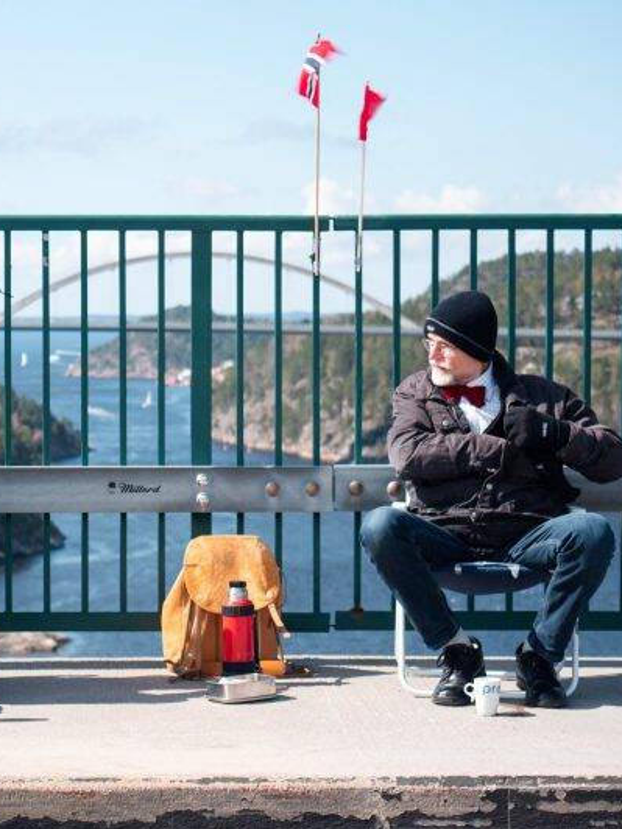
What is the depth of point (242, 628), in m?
5.512
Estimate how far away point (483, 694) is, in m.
5.094
